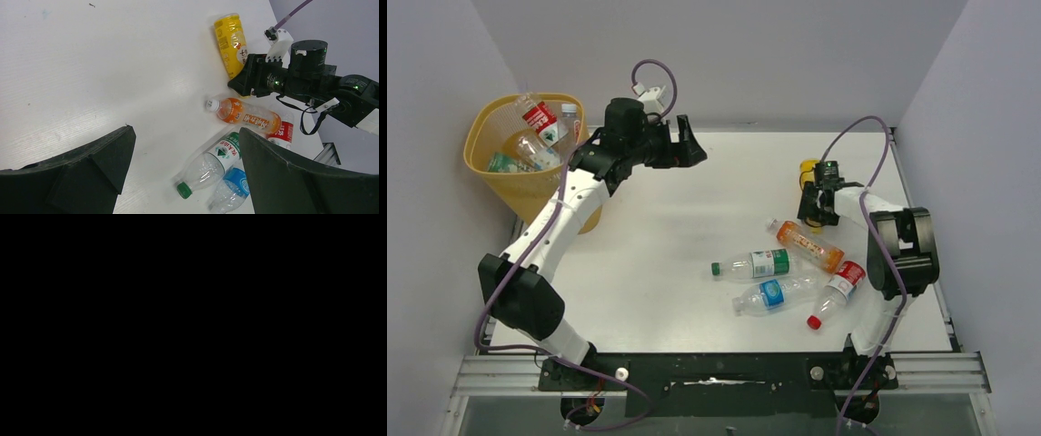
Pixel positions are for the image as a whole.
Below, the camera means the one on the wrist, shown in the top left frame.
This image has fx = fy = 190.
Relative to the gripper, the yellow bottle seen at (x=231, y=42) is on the right.
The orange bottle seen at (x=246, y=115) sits 348mm from the gripper's fingertips.
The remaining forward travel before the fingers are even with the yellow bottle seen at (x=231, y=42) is 346mm.
